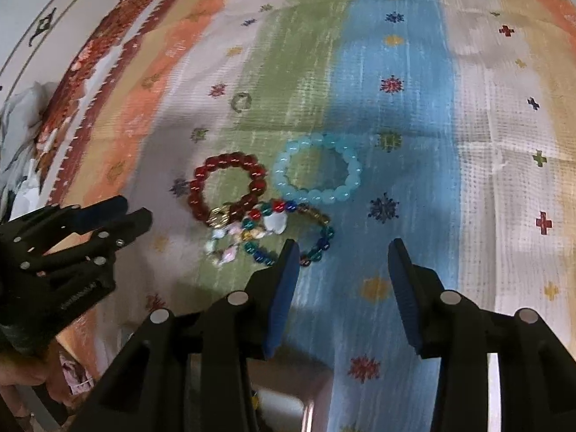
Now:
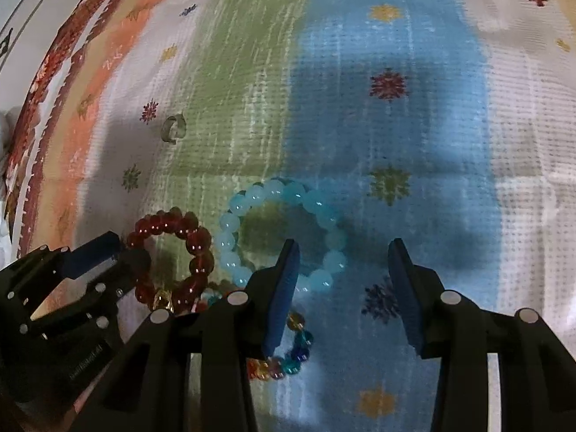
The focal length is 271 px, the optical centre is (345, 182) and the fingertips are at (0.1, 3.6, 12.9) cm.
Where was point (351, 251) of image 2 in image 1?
[363, 177]
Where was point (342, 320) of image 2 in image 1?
[355, 221]
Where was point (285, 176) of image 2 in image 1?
[324, 132]
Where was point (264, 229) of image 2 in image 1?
[307, 164]
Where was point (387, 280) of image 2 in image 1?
[386, 194]
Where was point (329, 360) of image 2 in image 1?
[343, 252]
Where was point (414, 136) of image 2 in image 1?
[406, 115]
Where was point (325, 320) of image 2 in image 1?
[343, 220]
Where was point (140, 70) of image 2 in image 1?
[207, 61]
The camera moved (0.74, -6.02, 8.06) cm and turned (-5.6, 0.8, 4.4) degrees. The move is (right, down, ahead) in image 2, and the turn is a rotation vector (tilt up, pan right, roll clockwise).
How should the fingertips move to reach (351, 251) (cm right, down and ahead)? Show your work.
In image 1: (363, 177)
Lens distortion: small
With the camera's turn undone = (363, 177) rotated by (5.6, -0.8, -4.4) degrees = (358, 149)
Parallax in y = 149 - 251 = -102 px
Pixels from centre = 149 - 182 = -33 px
Depth = (focal length · move down - pixels from centre · move ahead) / parallax = (271 · (-6.02) - (-33) · 8.06) / (-102) = (-1631.42 - (-265.98)) / (-102) = -1365.44 / (-102) = 13.4 cm
Right of the camera = (x - centre x) · depth / focal length = (351 - 345) · 13.4 / 271 = 0.3 cm
Down from the camera = (y - centre y) · depth / focal length = (251 - 182) · 13.4 / 271 = 3.4 cm
From the fingertips = (right, down, depth) - fingertips = (0.3, 3.4, 13.4) - (0.1, 3.6, 12.9) = (0.2, -0.2, 0.5) cm
Between the fingers? yes
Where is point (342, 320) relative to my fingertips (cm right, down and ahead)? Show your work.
In image 1: (355, 221)
Lens distortion: too large to triangulate
Depth by eye ≈ 12.2 cm
Right of the camera ≈ -0.1 cm
Down from the camera ≈ 6.9 cm
From the fingertips = (right, down, depth) - fingertips = (-0.1, 6.9, 12.2) - (0.1, 3.6, 12.9) = (-0.2, 3.3, -0.7) cm
Between the fingers? no
